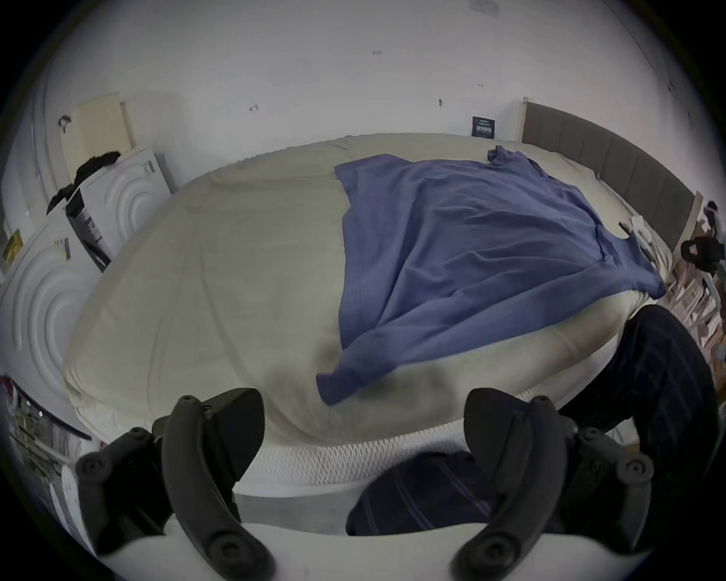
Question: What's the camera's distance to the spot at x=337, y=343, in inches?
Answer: Around 6.9 in.

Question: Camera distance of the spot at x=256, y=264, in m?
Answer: The camera is 0.252 m from the spot at x=256, y=264.

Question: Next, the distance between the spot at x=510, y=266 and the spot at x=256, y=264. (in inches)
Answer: About 12.0 in apart.

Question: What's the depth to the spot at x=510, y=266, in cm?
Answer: I'd say 20.4 cm.

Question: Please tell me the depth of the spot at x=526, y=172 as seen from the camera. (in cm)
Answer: About 41.1 cm.

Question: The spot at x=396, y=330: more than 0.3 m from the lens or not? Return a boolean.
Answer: False

